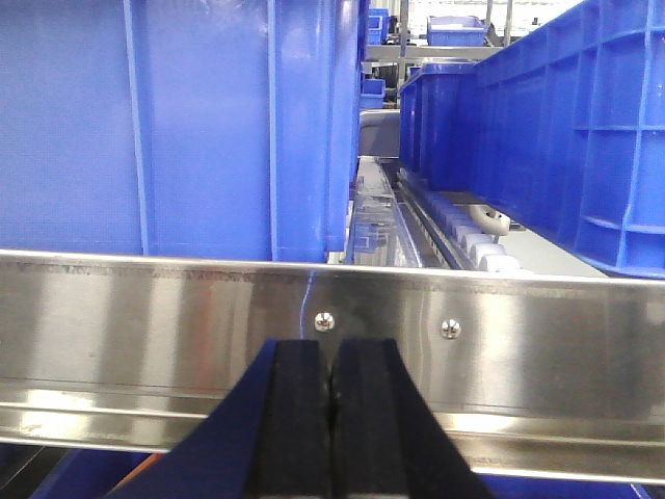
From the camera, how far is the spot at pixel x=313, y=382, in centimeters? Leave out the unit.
9.3
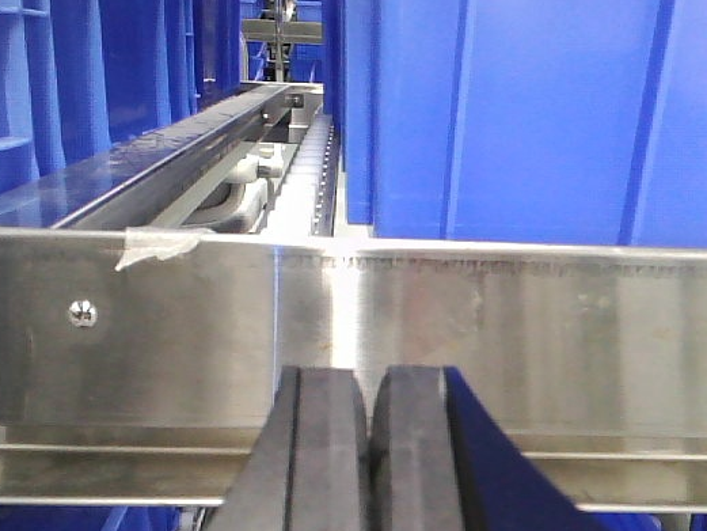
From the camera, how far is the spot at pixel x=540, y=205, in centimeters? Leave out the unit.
23.9
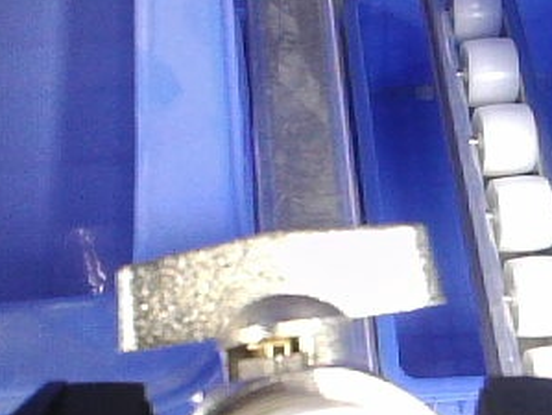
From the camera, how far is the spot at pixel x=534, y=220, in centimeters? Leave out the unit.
36.5
